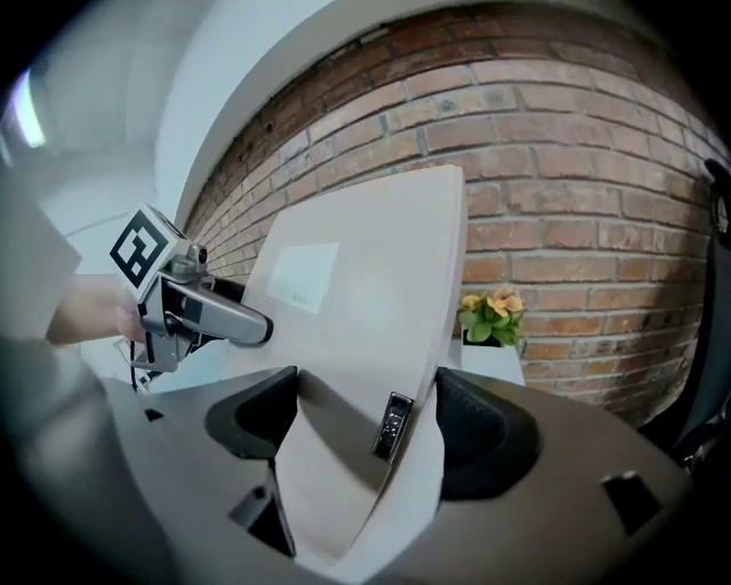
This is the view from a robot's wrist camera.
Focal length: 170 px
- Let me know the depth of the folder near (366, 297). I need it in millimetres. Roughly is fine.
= 81
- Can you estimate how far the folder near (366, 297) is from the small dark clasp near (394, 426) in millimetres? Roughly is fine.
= 58
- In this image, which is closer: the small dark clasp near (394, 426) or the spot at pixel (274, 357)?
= small dark clasp near (394, 426)
